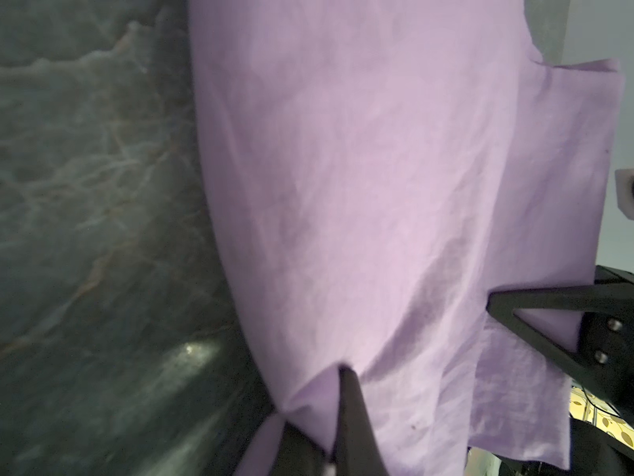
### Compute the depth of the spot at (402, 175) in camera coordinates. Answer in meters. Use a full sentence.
The photo places the spot at (402, 175) at a depth of 0.075 metres.

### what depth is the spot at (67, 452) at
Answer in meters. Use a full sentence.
In camera coordinates, the spot at (67, 452) has a depth of 0.063 metres.

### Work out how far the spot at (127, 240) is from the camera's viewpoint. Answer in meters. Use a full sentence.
The z-distance from the camera to the spot at (127, 240) is 0.063 metres.

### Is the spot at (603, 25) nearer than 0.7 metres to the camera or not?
yes

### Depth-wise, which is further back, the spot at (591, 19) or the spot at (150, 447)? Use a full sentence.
Of the spot at (591, 19) and the spot at (150, 447), the one sitting further away is the spot at (591, 19).

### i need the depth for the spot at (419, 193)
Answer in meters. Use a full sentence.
The spot at (419, 193) is at a depth of 0.084 metres.

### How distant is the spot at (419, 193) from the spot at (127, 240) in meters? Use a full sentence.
A string stretched from the spot at (127, 240) to the spot at (419, 193) would measure 0.081 metres.

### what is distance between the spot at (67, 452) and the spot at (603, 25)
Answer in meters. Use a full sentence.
A straight line from the spot at (67, 452) to the spot at (603, 25) would be 0.524 metres long.

